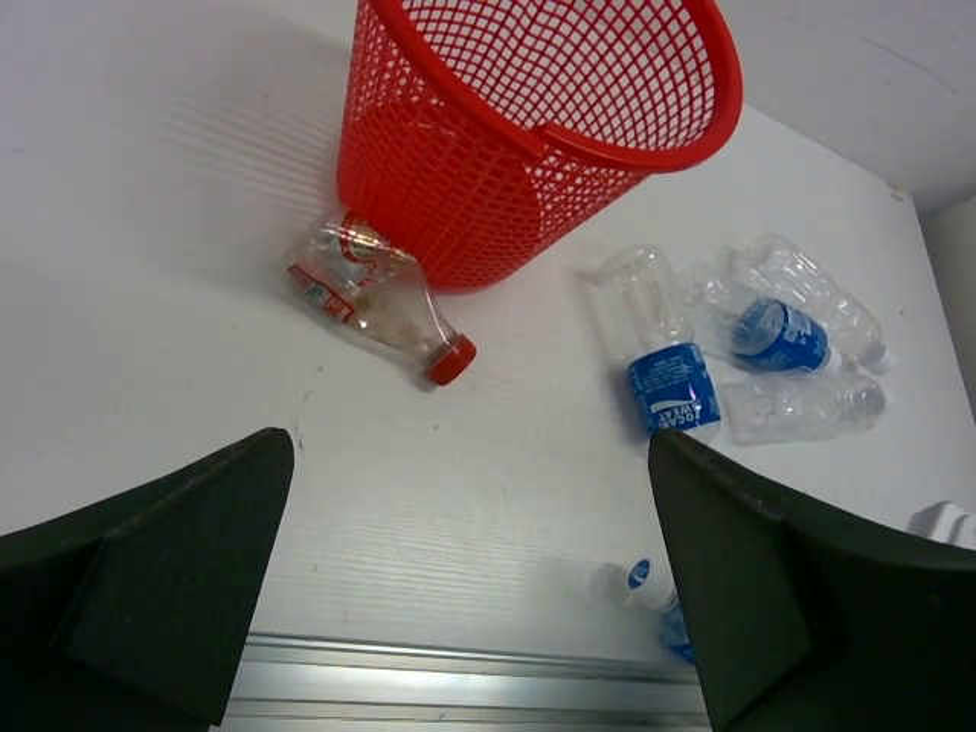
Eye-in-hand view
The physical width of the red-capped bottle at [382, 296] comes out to 0.063 metres.
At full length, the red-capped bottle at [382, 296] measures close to 0.135 metres.
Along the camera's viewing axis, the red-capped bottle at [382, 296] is 0.406 metres out.
